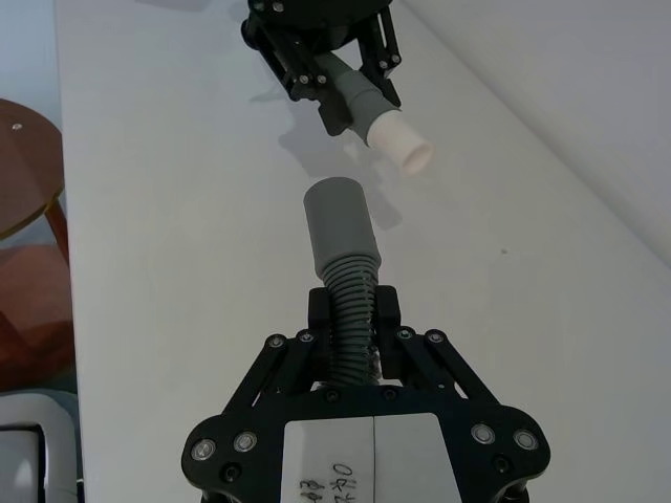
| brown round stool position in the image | (26, 209) |
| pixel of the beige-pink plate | Can't see any beige-pink plate. |
